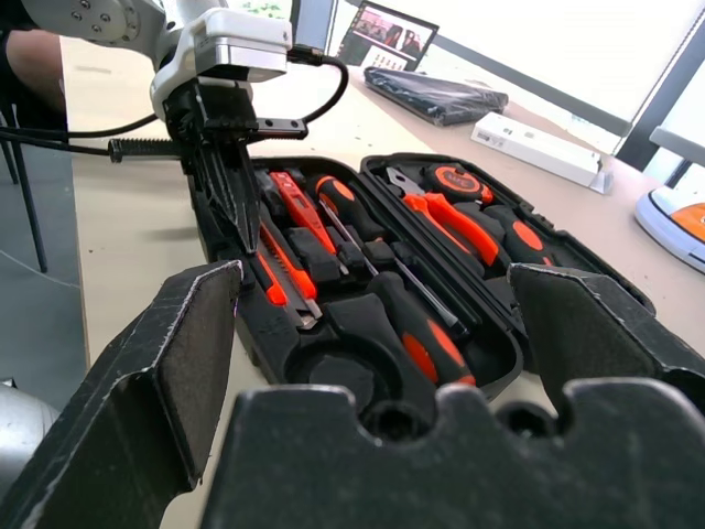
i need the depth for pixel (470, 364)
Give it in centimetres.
24.5

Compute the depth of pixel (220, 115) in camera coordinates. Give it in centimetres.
24.7

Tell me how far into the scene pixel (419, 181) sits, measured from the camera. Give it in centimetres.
39.7

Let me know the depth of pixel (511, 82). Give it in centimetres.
92.2

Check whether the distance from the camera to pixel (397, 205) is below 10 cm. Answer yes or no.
no

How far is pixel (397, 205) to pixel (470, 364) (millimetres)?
139

